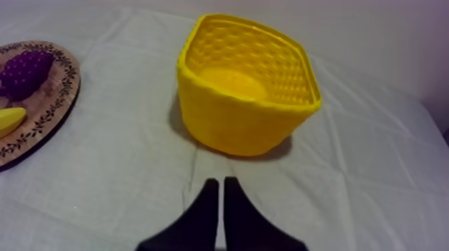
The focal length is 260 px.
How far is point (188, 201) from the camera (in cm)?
28.2
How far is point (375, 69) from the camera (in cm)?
66.2
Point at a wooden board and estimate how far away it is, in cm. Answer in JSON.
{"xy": [47, 105], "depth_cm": 30.0}
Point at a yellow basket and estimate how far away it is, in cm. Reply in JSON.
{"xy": [242, 85], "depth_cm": 45.7}
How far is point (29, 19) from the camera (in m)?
0.441
